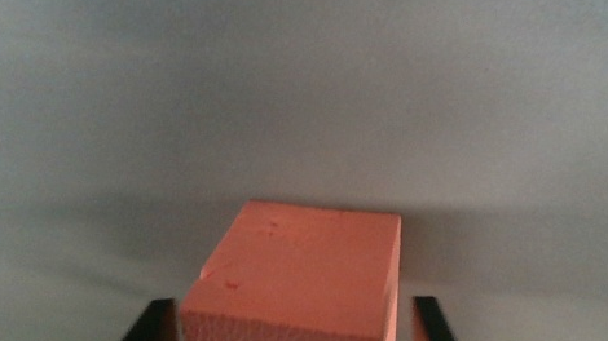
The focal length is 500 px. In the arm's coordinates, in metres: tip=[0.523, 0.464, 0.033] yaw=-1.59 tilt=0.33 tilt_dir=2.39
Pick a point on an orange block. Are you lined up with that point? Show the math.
Orange block: pixel (300, 287)
Going straight down, the gripper lands at: (295, 314)
Gap right in the picture ≈ 0.007 m
Gap up in the picture ≈ 0.022 m
Picture right, in the arm's axes = (cos(yaw), sin(yaw)) = (cos(-1.59), sin(-1.59)) = (-0.019, -1.000)
Picture up, in the arm's axes = (-sin(yaw), cos(yaw)) = (1.000, -0.019)
Move = gap right * picture right + gap up * picture up = 0.007 * (-0.019, -1.000) + 0.022 * (1.000, -0.019) = (0.022, -0.007) m
Target = tip + move = (0.523, 0.464) + (0.022, -0.007) = (0.545, 0.457) m
Distance to move = sqrt(0.022^2 + (-0.007)^2) = 0.023 m
Lined up (within 0.02 m)? 0.023 >= 0.02, so no
